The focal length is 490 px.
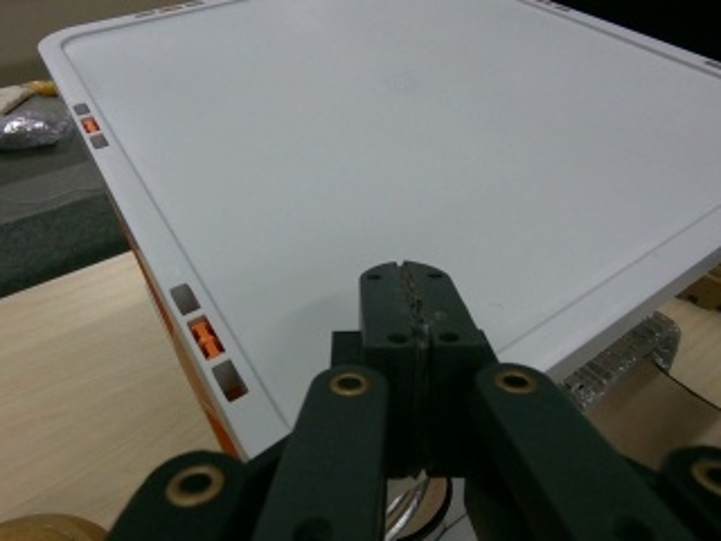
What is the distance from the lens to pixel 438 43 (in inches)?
8.86

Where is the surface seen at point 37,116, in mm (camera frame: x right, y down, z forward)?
(-1118, -534, 1683)

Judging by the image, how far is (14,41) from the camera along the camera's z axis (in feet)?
3.734

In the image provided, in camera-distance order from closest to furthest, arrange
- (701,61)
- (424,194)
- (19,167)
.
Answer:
(424,194) → (701,61) → (19,167)

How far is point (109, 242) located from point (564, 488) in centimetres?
140.2

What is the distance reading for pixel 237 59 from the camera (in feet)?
0.698

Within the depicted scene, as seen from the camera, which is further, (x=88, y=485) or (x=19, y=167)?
(x=19, y=167)

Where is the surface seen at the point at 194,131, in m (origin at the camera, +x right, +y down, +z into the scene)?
(-0.058, -0.049, 0.172)

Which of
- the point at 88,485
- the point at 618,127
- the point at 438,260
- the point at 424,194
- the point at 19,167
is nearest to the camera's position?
the point at 438,260

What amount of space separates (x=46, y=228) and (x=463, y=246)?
147.7 centimetres

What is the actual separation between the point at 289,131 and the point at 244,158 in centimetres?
2.3

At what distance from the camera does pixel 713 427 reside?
0.234m

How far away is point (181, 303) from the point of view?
4.49 inches

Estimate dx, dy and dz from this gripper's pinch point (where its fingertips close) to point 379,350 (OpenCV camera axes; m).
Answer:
(-0.007, 0.005, -0.039)

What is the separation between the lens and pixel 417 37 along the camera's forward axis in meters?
0.230

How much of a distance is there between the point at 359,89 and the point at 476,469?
0.528 ft

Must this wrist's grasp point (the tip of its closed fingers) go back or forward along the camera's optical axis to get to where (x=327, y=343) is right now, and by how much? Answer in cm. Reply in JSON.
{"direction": "back", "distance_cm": 1.9}

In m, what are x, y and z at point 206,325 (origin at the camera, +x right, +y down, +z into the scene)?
(-0.031, 0.011, 0.099)

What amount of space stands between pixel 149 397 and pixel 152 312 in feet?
0.222

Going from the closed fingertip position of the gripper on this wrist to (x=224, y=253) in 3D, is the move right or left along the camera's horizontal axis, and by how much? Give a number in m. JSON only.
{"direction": "left", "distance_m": 0.046}

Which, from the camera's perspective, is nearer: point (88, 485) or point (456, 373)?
point (456, 373)

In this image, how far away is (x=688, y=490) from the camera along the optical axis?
0.174 feet

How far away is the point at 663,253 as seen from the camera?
0.369 ft

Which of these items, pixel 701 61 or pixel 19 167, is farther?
pixel 19 167

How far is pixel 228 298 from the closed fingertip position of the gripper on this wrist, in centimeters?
4.2

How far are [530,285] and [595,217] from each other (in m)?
0.042

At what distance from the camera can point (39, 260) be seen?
1232mm
